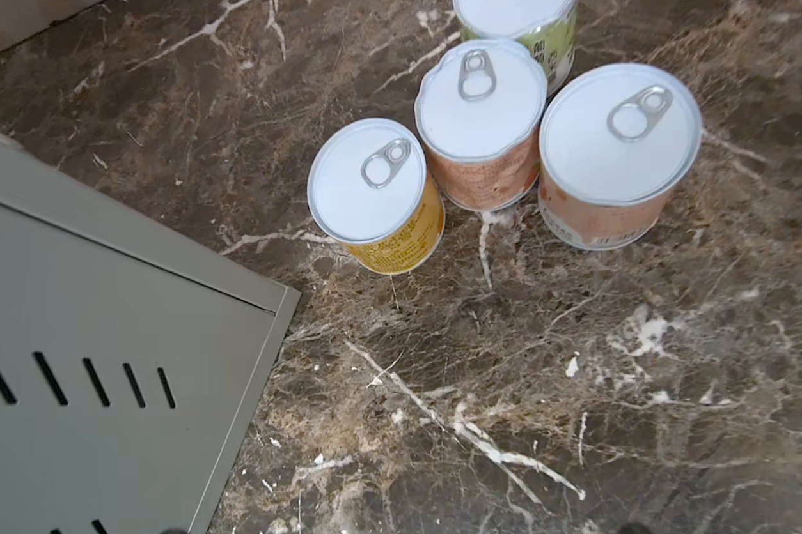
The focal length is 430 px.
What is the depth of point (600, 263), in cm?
26.8
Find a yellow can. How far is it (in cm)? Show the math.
Location: (373, 192)
Edge pixels: (316, 222), (431, 176)
Size in the image = sqrt((431 - 316)^2 + (222 - 176)^2) = 124 px
Actual size: about 7.3 cm
Distance from the camera = focal length * actual size / size in the image = 430 * 7.3 / 124 = 25.3 cm
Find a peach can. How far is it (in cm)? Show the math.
Location: (624, 121)
Edge pixels: (546, 113), (671, 191)
Size in the image = sqrt((671 - 546)^2 + (191 - 113)^2) = 147 px
Actual size: about 7.4 cm
Distance from the camera = focal length * actual size / size in the image = 430 * 7.4 / 147 = 21.6 cm
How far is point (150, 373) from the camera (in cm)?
22.1
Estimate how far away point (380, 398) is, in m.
0.288
